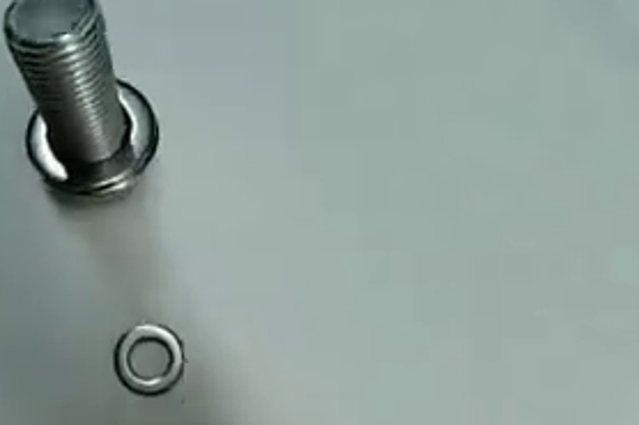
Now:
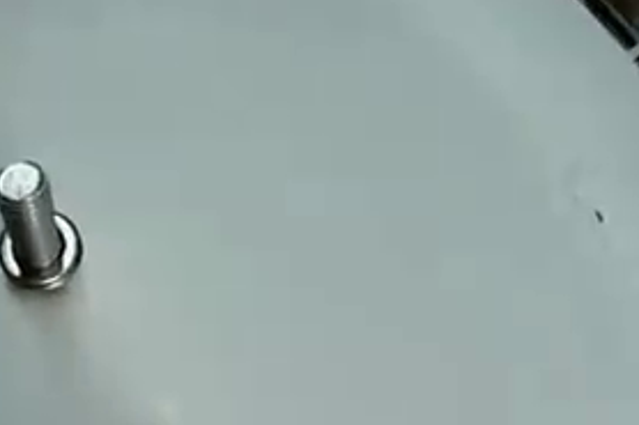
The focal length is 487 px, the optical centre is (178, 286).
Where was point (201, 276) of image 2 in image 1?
[318, 155]
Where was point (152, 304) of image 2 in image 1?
[258, 197]
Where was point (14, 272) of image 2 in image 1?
[57, 173]
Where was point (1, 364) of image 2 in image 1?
[51, 306]
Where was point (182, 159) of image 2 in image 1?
[265, 6]
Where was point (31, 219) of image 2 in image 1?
[76, 84]
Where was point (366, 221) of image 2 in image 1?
[498, 84]
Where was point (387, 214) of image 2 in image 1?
[517, 77]
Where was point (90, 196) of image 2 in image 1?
[149, 59]
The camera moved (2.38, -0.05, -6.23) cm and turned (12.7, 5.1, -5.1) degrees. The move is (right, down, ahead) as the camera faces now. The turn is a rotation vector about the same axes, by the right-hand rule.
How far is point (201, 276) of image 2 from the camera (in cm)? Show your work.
Match in image 1: (318, 155)
Lens distortion: too large to triangulate
Depth ≈ 22.2 cm
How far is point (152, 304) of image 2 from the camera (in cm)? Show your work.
Match in image 1: (258, 197)
Lens distortion: small
Without the rotation = (258, 197) rotated by (-12.7, -5.1, 5.1) degrees = (216, 312)
Disparity in x = 216 − 152 = 64 px
Pixels from centre = 216 − 178 = 38 px
Depth = (focal length × move right − pixels from centre × move ahead) / disparity = (487 × 2.38 − 38 × (-6.23)) / 64 = (1159.06 − (-236.74)) / 64 = 1395.8 / 64 = 21.8 cm
